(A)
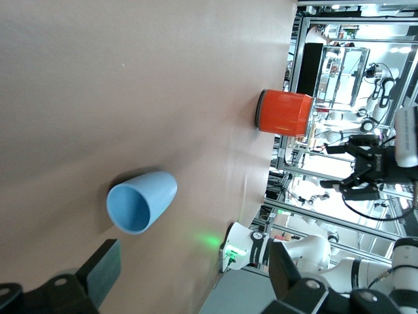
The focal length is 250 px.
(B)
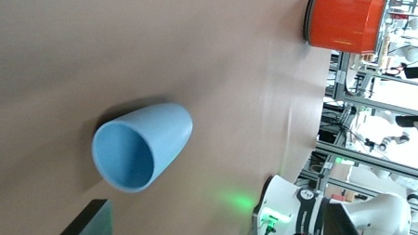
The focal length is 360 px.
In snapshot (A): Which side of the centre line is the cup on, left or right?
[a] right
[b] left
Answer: [b] left
